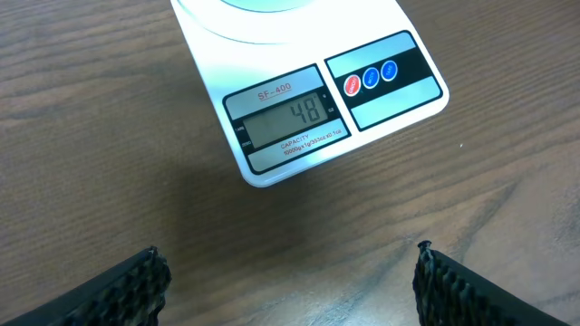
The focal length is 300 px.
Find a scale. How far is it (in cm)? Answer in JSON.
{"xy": [319, 71], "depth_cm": 19.8}
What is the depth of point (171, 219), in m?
0.185
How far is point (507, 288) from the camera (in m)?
0.180
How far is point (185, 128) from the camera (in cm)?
20.4
